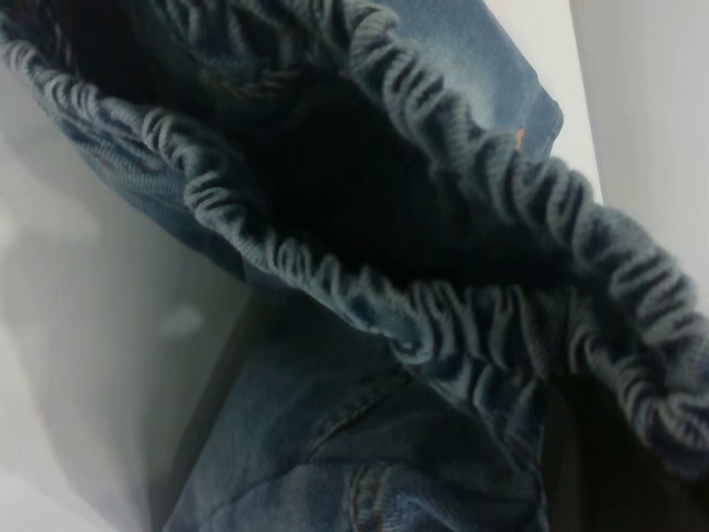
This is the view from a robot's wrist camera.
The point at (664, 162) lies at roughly 70 centimeters from the camera.
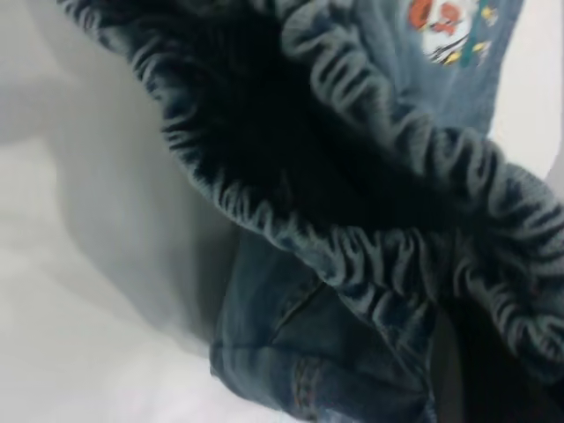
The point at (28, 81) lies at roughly 19 centimeters from the camera.
